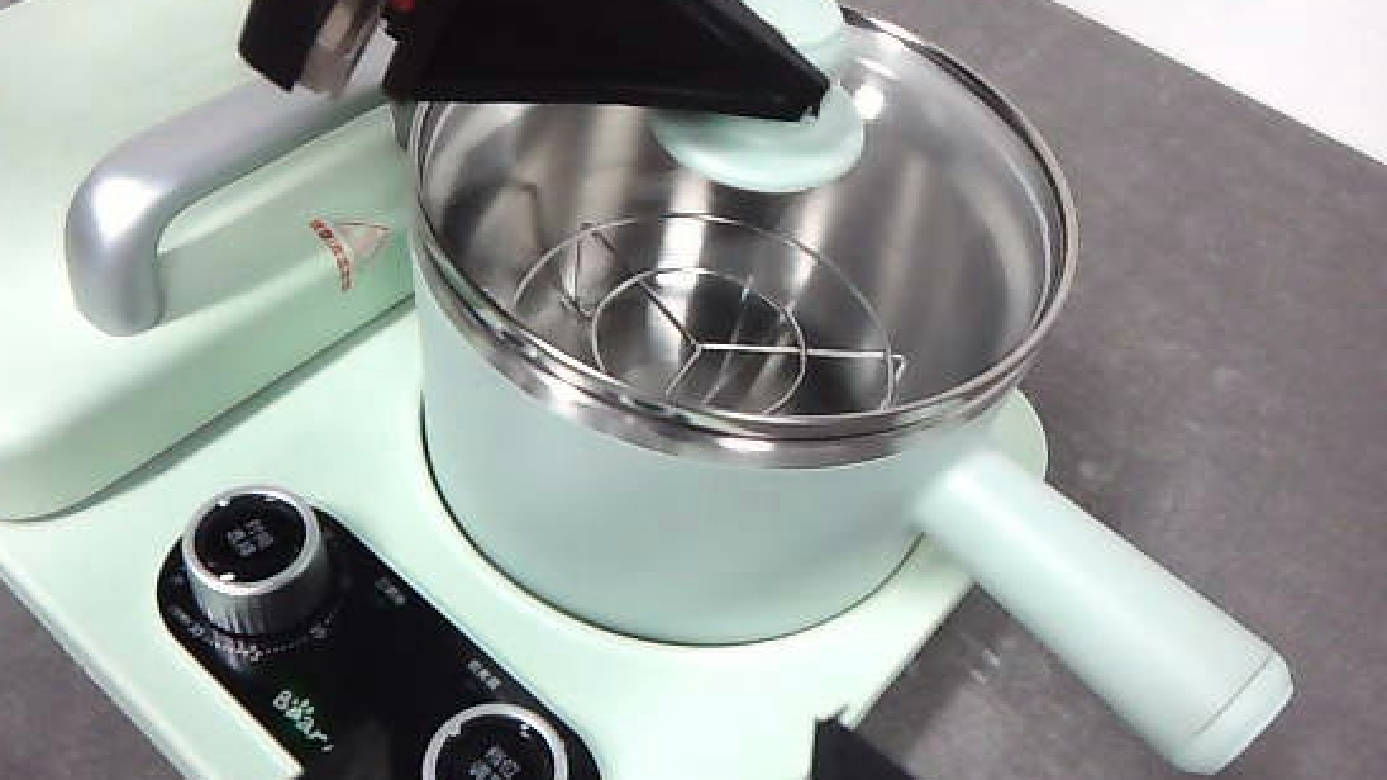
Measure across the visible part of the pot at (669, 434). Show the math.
Actual span ≈ 14.4 cm
Opposite edges: (511, 579), (1047, 333)
Span in the image = √((1047 − 511)² + (579 − 333)²) = 590 px
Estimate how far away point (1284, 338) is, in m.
0.474
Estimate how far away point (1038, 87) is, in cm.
56.6
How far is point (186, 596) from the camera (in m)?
0.291
